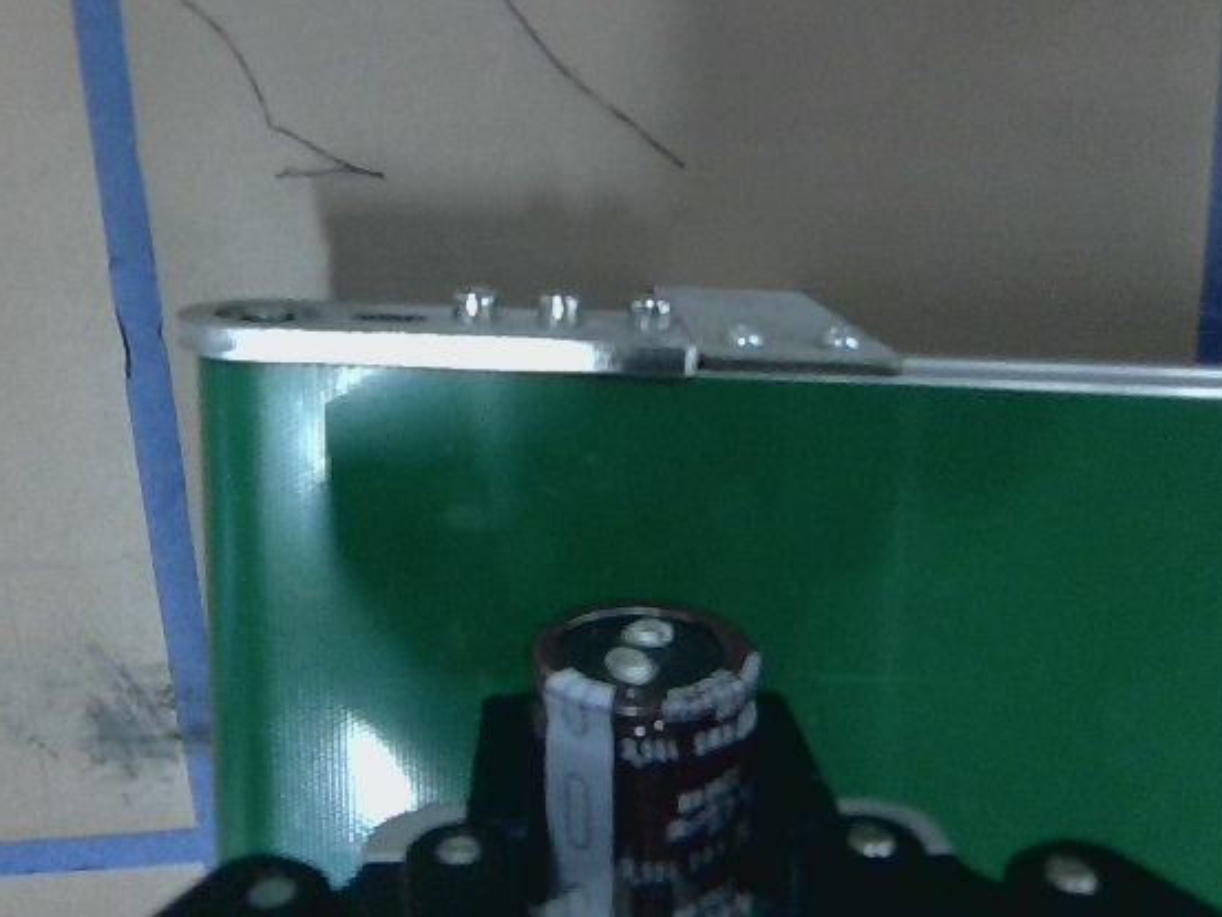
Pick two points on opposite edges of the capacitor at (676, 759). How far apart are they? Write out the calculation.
True span: about 2.7 cm
Opposite edges: (544, 759), (754, 759)
Span in the image = 754 - 544 = 210 px
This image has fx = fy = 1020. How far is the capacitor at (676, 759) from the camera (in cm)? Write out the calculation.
Distance = focal length * true span / span in the image = 1020 * 2.7 / 210 = 13.1 cm
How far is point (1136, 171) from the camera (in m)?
0.224
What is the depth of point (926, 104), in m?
0.221
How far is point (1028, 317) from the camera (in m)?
0.231
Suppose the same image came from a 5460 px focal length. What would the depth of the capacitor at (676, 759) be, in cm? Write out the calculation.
Distance = focal length * true span / span in the image = 5460 * 2.7 / 210 = 70.2 cm
